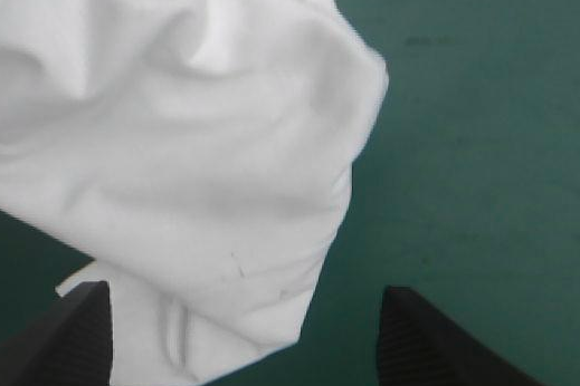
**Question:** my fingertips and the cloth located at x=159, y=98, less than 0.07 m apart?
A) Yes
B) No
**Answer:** B

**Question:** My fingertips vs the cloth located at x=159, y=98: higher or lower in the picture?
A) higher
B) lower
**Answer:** B

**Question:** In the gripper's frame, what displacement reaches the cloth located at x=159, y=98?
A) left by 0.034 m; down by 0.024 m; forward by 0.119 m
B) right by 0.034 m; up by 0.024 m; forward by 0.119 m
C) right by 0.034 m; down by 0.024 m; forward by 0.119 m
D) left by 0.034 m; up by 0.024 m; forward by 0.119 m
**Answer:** D

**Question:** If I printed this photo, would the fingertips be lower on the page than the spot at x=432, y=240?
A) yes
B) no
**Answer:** A

